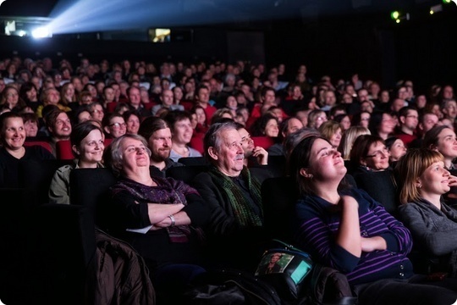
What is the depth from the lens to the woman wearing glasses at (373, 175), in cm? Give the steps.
Edges: (374, 135), (389, 213)
Physical span across the line of sight ≈ 37.3 cm
Span in pixels = √((389 - 374)² + (213 - 135)²) = 79 px
Focal length ≈ 780 px
Depth = focal length × physical span / span in pixels = 780 × 37.3 / 79 = 368.3 cm
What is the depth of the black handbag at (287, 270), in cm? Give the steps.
Edges: (306, 252), (282, 299)
Physical span across the line of sight ≈ 16.3 cm
Span in pixels = √((306 - 282)² + (299 - 252)²) = 53 px
Depth = focal length × physical span / span in pixels = 780 × 16.3 / 53 = 239.9 cm
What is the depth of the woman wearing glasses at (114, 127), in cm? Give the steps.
Edges: (113, 112), (113, 138)
Physical span across the line of sight ≈ 15.5 cm
Span in pixels = 138 - 112 = 26 px
Depth = focal length × physical span / span in pixels = 780 × 15.5 / 26 = 465.0 cm
